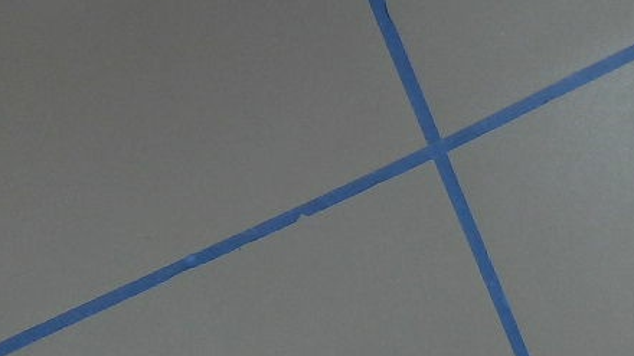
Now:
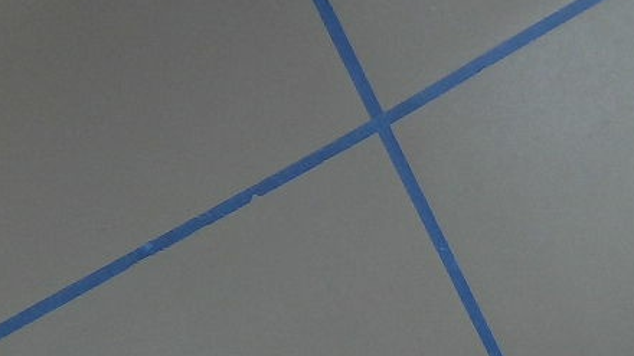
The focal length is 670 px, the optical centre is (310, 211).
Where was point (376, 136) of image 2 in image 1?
[432, 163]
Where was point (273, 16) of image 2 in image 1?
[334, 34]
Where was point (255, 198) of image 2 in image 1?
[302, 218]
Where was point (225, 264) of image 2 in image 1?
[267, 282]
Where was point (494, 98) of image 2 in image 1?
[560, 131]
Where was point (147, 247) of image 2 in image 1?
[190, 259]
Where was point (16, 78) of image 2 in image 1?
[73, 83]
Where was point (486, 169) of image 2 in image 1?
[545, 204]
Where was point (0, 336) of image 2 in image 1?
[40, 336]
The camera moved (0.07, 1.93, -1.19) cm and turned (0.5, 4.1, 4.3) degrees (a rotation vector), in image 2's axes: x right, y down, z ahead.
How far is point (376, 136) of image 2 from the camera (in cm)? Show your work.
Match in image 1: (432, 163)
Lens distortion: small
With the camera's turn undone = (432, 163) rotated by (-0.5, -4.1, -4.3) degrees = (379, 162)
Parallax in y = 162 - 136 = 26 px
Pixels from centre = 162 - 211 = -49 px
Depth = (focal length × move down - pixels from centre × move ahead) / parallax = (670 × 1.93 - (-49) × (-1.19)) / 26 = (1293.1 - 58.31) / 26 = 1234.79 / 26 = 47.5 cm
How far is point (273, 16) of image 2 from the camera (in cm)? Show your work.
Match in image 1: (334, 34)
Lens distortion: small
With the camera's turn undone = (334, 34) rotated by (-0.5, -4.1, -4.3) degrees = (273, 41)
Parallax in y = 41 - 16 = 25 px
Pixels from centre = 41 - 211 = -170 px
Depth = (focal length × move down - pixels from centre × move ahead) / parallax = (670 × 1.93 - (-170) × (-1.19)) / 25 = (1293.1 - 202.3) / 25 = 1090.8 / 25 = 43.6 cm
